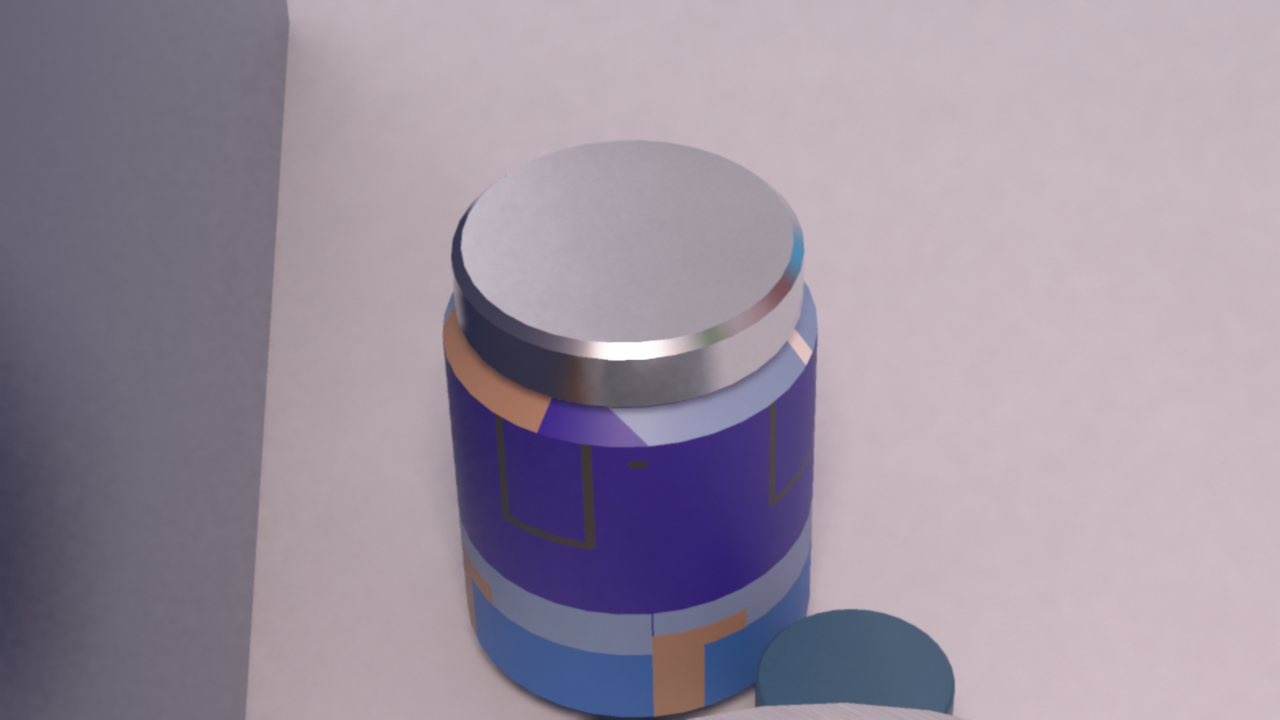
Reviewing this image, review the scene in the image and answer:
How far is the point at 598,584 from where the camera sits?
48.2 cm

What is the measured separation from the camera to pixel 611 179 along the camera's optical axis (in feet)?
1.594

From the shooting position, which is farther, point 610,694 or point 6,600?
point 610,694

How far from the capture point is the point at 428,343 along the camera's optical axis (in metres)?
0.602

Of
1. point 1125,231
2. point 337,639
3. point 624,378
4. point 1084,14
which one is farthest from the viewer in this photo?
point 1084,14

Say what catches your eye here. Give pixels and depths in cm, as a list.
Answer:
- jar (632, 424): 45.9 cm

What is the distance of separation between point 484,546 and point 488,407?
3.9 cm

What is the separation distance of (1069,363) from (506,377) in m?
0.175

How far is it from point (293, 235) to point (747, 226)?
192mm

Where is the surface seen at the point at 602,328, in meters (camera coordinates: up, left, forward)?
(0.006, 0.007, 0.452)

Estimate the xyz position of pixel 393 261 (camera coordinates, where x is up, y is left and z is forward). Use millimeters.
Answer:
(24, 60, 626)

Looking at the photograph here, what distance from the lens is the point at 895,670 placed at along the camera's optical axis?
0.482 meters

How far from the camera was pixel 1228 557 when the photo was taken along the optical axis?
0.543 meters

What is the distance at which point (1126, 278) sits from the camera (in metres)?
0.615

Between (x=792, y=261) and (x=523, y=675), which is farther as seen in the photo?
(x=523, y=675)

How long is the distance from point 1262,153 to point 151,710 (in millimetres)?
362

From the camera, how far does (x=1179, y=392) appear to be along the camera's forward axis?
0.583 metres

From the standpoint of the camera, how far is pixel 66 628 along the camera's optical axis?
0.331 m
